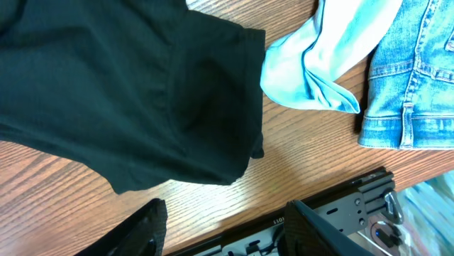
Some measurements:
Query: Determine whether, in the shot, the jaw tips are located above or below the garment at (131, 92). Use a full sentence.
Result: In the shot, the jaw tips are below the garment at (131, 92).
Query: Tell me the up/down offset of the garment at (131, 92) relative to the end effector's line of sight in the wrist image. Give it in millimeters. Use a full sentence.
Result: On the wrist cam picture, the garment at (131, 92) is away from where the fingers aim, vertically, by 6 mm up.
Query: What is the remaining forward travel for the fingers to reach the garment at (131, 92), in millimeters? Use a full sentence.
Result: The gripper's remaining advance to be level with the garment at (131, 92) is 156 mm.
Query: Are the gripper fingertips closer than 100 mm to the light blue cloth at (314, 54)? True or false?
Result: False
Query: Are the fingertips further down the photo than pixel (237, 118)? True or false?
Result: True.
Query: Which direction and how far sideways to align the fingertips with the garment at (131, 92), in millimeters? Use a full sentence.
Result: I need to move sideways to line up with the garment at (131, 92), and the move is 97 mm to the left.
